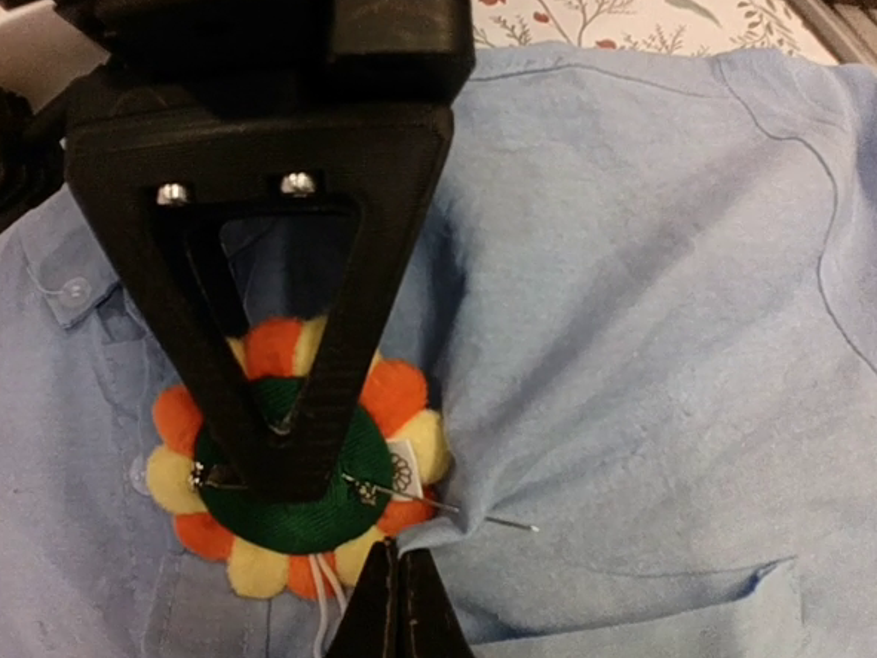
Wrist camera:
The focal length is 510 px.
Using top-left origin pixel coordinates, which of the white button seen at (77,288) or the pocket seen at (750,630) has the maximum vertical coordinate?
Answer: The pocket.
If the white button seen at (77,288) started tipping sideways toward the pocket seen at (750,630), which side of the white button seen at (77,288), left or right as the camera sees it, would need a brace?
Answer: Right.
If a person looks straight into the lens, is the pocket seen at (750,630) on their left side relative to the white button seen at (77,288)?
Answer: Yes.
